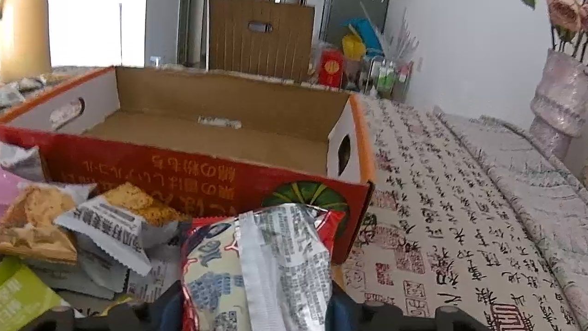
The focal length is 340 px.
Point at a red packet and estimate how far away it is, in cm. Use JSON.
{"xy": [259, 289], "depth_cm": 12.0}
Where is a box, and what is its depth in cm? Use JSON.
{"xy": [209, 178], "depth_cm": 22.2}
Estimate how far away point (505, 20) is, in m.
0.786
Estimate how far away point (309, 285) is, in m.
0.121
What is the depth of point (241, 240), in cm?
13.9
